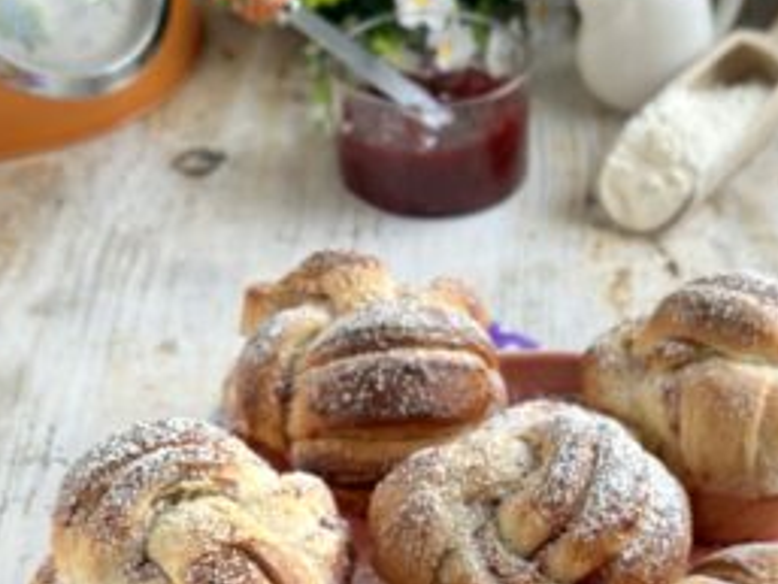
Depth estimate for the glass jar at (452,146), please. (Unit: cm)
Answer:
96.7 cm
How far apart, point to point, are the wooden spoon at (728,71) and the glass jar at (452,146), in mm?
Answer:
132 mm
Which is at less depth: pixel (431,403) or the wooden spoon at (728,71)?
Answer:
pixel (431,403)
